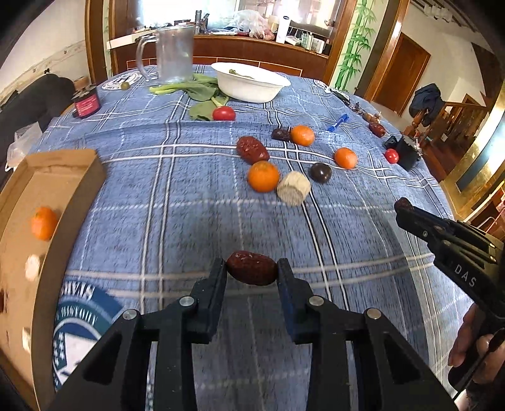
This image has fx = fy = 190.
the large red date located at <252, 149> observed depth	20.8 cm
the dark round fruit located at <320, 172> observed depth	21.5 cm
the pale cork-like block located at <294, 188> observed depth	17.7 cm
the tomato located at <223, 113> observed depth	24.5 cm
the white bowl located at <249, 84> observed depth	26.8 cm
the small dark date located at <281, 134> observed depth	24.8 cm
